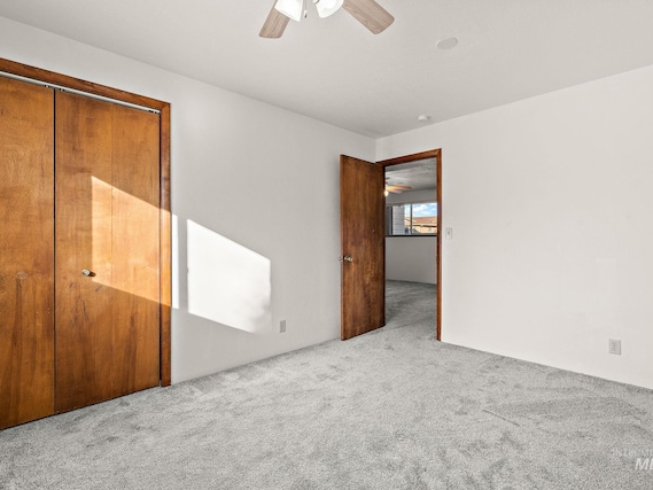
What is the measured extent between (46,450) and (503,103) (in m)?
4.48

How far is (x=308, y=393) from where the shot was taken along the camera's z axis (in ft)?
8.73

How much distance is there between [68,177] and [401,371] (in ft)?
9.80

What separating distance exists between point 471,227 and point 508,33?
195cm

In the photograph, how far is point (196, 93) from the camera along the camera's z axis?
9.74ft

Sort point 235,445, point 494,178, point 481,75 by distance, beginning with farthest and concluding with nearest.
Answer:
1. point 494,178
2. point 481,75
3. point 235,445

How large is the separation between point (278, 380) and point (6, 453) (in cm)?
169

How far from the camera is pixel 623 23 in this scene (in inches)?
84.6

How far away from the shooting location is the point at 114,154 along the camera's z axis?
256 centimetres

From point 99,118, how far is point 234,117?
3.61 ft

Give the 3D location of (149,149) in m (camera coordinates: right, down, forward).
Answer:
(-1.39, -0.75, 2.72)

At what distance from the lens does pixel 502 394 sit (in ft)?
8.57

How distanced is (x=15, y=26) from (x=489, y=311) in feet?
14.5

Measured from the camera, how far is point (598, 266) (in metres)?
2.94

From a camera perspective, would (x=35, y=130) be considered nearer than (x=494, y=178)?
Yes

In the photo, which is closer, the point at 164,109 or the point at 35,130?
the point at 35,130

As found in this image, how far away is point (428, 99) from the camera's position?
3341mm

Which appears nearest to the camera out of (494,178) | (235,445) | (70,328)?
(235,445)

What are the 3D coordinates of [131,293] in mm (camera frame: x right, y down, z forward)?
(-1485, 367, 2640)

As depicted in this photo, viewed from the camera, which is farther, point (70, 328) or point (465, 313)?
point (465, 313)

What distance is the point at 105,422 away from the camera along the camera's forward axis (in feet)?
7.35

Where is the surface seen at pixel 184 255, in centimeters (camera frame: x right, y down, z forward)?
(-118, 9, 287)

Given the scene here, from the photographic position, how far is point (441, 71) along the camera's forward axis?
2.78m
